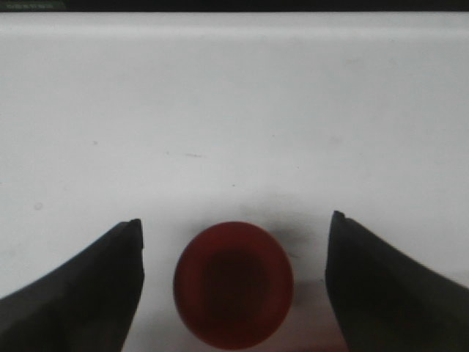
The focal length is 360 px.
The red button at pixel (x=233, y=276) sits 7 mm from the gripper's fingertips.
